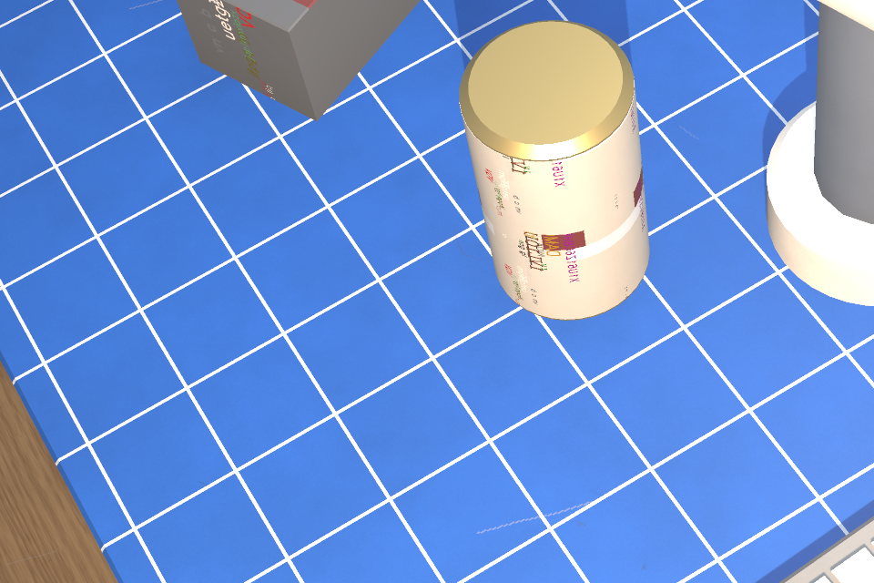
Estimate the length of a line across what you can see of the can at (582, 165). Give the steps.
Actual size ~ 6.4 cm
Endpoints: (477, 186), (640, 154)
Size in pixels = sqrt((640 - 477)**2 + (186 - 154)**2) = 166 px
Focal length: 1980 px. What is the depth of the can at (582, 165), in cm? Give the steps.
Distance = focal length * actual size / size in pixels = 1980 * 6.4 / 166 = 76.3 cm
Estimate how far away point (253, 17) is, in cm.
85.6
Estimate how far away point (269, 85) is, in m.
0.900
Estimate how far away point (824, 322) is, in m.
0.808
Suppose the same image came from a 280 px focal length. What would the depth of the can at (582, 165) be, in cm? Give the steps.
Distance = focal length * actual size / size in pixels = 280 * 6.4 / 166 = 10.8 cm
